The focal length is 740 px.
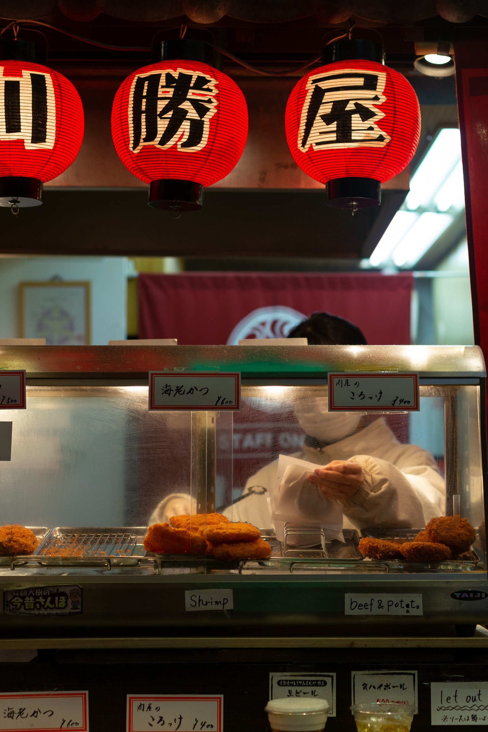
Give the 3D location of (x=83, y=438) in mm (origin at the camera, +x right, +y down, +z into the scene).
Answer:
(-548, 246, 2526)

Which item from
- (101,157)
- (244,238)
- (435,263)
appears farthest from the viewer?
(435,263)

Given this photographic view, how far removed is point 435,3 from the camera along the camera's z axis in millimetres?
2619

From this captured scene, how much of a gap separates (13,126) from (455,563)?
6.89 feet

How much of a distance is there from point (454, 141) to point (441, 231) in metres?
2.11

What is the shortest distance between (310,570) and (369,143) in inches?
58.3

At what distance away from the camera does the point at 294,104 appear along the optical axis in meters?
2.77

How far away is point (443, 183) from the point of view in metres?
5.66

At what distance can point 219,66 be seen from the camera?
2.97 meters

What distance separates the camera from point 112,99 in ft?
12.4

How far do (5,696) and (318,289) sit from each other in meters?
4.80

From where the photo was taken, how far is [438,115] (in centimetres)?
535

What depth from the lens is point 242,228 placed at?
509 centimetres

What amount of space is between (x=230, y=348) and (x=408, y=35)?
5.58ft

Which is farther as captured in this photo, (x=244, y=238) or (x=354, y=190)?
(x=244, y=238)

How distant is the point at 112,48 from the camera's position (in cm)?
304

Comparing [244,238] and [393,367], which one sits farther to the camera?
[244,238]

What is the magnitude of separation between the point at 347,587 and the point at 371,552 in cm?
14

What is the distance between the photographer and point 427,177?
5.49 m

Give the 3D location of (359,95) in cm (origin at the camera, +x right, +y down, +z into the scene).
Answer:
(41, -97, 261)

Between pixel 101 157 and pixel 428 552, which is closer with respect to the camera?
pixel 428 552

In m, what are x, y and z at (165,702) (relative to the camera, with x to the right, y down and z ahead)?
(-0.24, 1.00, 2.26)

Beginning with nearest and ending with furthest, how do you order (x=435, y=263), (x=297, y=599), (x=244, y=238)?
1. (x=297, y=599)
2. (x=244, y=238)
3. (x=435, y=263)
